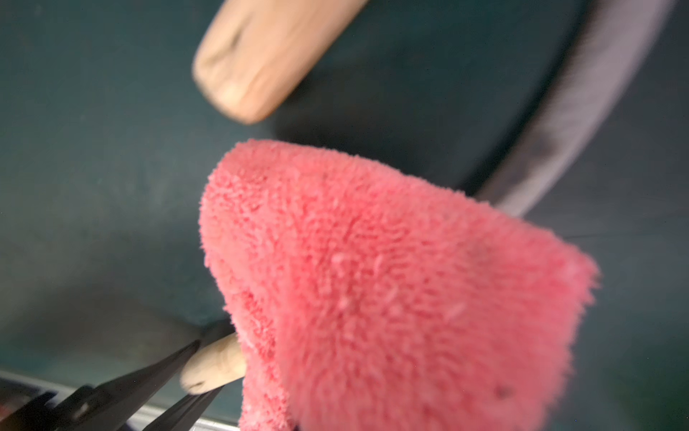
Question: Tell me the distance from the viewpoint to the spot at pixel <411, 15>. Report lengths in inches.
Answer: 3.0 in

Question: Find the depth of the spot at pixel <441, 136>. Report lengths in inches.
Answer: 3.6 in

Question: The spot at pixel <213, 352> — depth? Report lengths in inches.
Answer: 5.5 in

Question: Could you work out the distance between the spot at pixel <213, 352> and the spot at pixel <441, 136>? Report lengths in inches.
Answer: 6.3 in

